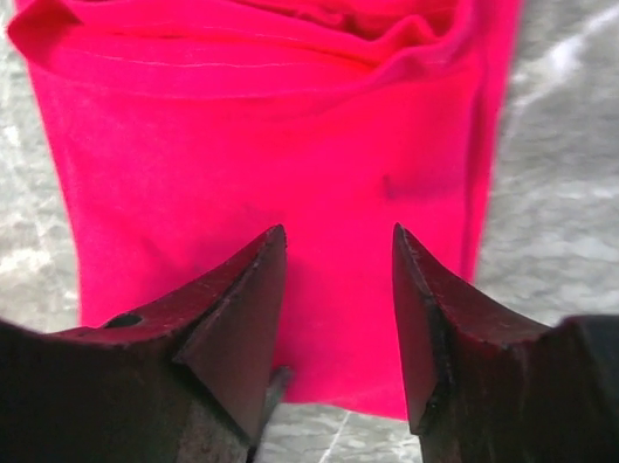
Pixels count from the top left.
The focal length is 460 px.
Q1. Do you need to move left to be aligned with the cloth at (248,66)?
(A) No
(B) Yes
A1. B

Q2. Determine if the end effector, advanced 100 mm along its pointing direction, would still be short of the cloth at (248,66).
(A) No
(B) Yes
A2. A

